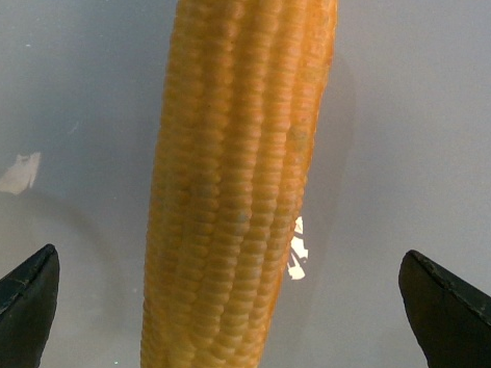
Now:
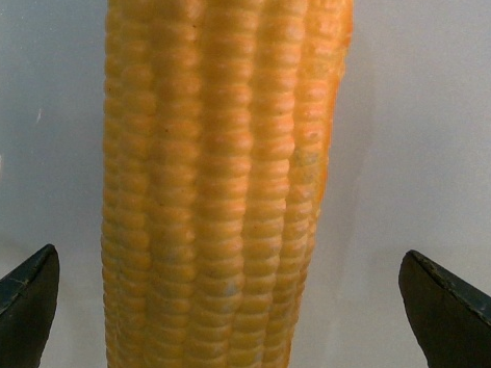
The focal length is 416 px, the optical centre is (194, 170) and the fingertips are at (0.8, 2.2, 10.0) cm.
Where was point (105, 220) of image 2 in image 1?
[157, 172]
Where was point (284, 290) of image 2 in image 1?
[278, 228]
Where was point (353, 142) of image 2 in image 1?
[340, 144]
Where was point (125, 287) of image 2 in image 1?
[168, 217]
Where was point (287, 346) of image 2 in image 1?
[278, 277]
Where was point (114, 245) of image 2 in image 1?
[162, 189]
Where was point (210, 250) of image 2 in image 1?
[230, 188]
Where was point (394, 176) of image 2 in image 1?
[369, 172]
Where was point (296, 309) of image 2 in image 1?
[286, 248]
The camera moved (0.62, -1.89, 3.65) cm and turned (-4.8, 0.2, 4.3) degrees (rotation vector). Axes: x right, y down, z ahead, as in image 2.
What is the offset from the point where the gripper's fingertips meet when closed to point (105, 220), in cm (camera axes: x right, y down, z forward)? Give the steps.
In image 1: (157, 172)
Lens distortion: small
Without the rotation = (157, 172) rotated by (4.8, -0.2, -4.3) degrees = (154, 140)
Disparity in y = 140 − 220 = -80 px
Pixels from centre = 140 − 170 = -30 px
Depth = (focal length × move down − pixels from centre × move ahead) ÷ disparity = (416 × (-1.89) − (-30) × 3.65) ÷ (-80) = (-786.24 − (-109.5)) ÷ (-80) = -676.74 ÷ (-80) = 8.5 cm
Right of the camera = (x − centre x) × depth ÷ focal length = (105 − 194) × 8.5 ÷ 416 = -1.8 cm
Down from the camera = (y − centre y) × depth ÷ focal length = (220 − 170) × 8.5 ÷ 416 = 1.0 cm
From the fingertips = (right, down, depth) − fingertips = (-1.8, 1.0, 8.5) − (0.8, 2.2, 10.0) = (-2.6, -1.2, -1.5) cm
Between the fingers? maybe
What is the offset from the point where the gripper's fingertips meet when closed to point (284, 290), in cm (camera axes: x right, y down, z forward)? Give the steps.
In image 1: (278, 228)
Lens distortion: small
Without the rotation = (278, 228) rotated by (4.8, -0.2, -4.3) degrees = (279, 186)
Disparity in y = 186 − 290 = -104 px
Pixels from centre = 186 − 170 = 16 px
Depth = (focal length × move down − pixels from centre × move ahead) ÷ disparity = (416 × (-1.89) − 16 × 3.65) ÷ (-104) = (-786.24 − 58.4) ÷ (-104) = -844.64 ÷ (-104) = 8.1 cm
Right of the camera = (x − centre x) × depth ÷ focal length = (284 − 194) × 8.1 ÷ 416 = 1.8 cm
Down from the camera = (y − centre y) × depth ÷ focal length = (290 − 170) × 8.1 ÷ 416 = 2.3 cm
From the fingertips = (right, down, depth) − fingertips = (1.8, 2.3, 8.1) − (0.8, 2.2, 10.0) = (1.0, 0.1, -1.9) cm
Between the fingers? yes
